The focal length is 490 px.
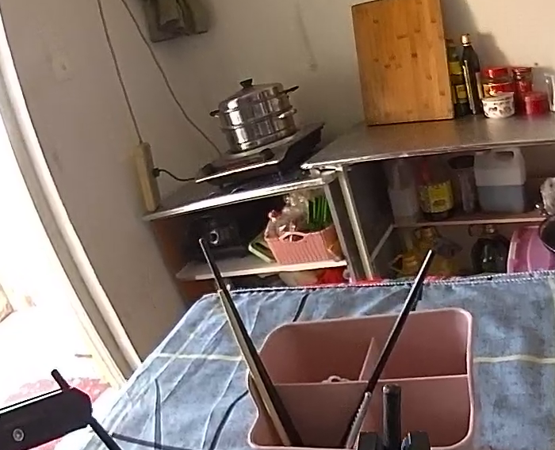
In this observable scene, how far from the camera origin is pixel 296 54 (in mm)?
1745

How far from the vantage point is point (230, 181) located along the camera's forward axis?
155.6 cm

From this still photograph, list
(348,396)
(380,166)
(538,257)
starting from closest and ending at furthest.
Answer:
1. (348,396)
2. (538,257)
3. (380,166)

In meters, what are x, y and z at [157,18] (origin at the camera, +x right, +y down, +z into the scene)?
(-0.505, -0.826, 1.786)

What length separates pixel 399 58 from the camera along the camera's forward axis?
152.5cm

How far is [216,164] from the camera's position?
5.229ft

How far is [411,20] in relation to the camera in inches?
57.60

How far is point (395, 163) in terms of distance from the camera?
61.80 inches

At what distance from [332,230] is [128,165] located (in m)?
0.761

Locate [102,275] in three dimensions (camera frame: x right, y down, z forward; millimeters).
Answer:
(-589, 142, 1558)

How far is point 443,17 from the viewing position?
4.769ft

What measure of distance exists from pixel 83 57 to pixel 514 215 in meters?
1.525

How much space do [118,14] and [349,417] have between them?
173.3 centimetres

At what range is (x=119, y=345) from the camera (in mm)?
1670

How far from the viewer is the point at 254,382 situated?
324mm

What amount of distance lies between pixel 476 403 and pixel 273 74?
1704 millimetres

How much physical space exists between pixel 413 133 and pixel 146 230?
0.961m

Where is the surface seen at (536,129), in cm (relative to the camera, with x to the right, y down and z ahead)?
(66.4, -28.2, 115.5)

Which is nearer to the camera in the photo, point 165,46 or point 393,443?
point 393,443

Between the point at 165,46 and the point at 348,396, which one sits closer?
the point at 348,396

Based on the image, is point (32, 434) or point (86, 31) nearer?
point (32, 434)

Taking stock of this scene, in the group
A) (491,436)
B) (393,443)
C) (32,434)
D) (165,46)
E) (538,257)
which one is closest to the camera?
(393,443)

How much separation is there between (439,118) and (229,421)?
50.91 inches
